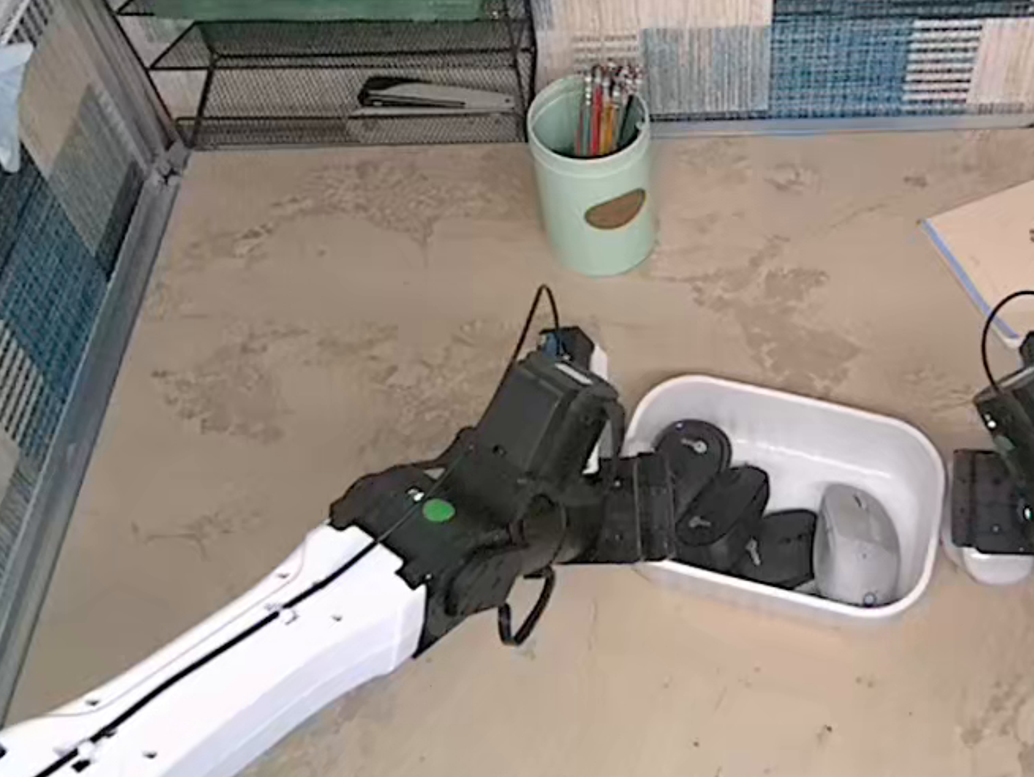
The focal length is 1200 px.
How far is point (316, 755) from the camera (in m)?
0.848
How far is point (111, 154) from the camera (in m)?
1.188
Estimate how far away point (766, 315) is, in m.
1.084
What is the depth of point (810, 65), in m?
1.215
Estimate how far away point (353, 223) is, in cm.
115.9
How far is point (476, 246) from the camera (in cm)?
114.4
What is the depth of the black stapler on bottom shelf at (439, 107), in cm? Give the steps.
Actual size ≈ 14.2 cm
Edge pixels: (364, 108), (514, 106)
Size in the image = √((514 − 364)² + (108 − 106)²) = 150 px
Depth = focal length × actual size / size in the image = 1200 × 14.2 / 150 = 113.6 cm
